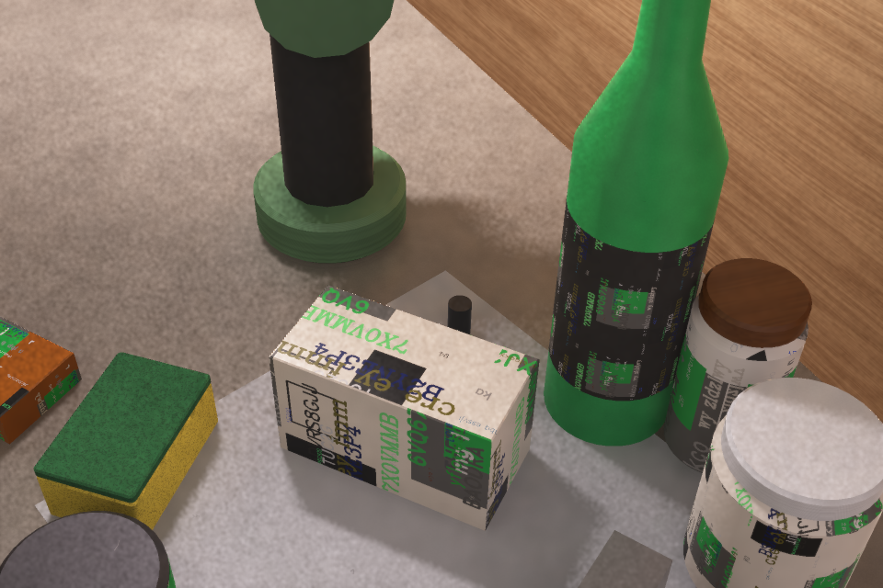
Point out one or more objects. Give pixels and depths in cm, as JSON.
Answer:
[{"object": "sponge", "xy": [129, 440], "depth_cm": 59.3}]

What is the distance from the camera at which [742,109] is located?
94.3 centimetres

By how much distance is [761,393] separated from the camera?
535 mm

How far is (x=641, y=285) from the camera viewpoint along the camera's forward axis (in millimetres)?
560

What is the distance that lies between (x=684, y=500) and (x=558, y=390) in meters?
0.093

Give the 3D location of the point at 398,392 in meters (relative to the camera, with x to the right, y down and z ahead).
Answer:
(-0.022, 0.051, 0.572)

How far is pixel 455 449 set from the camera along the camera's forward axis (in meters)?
0.568

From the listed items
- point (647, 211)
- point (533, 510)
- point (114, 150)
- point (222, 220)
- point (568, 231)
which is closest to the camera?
point (647, 211)

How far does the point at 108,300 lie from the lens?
730 millimetres

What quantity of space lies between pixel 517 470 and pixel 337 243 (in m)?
0.208

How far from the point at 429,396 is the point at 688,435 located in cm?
15.3

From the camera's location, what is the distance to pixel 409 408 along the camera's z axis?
56.5cm

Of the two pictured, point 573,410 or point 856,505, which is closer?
point 856,505

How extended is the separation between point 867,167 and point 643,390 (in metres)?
0.341

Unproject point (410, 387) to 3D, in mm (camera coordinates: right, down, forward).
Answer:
(-16, 48, 575)

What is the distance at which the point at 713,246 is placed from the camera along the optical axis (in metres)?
1.044

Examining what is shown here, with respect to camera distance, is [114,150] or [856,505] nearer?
[856,505]

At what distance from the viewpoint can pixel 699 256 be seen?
56.4 centimetres
